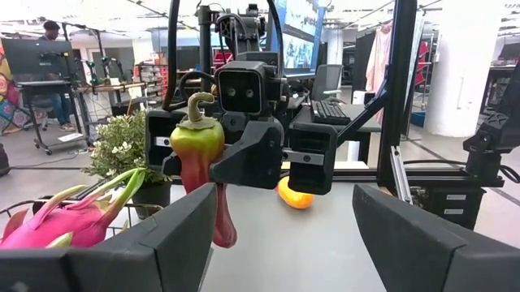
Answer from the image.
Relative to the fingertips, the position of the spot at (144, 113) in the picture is higher.
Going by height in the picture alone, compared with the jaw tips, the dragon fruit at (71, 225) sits lower.
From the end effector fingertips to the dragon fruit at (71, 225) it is 282 mm.
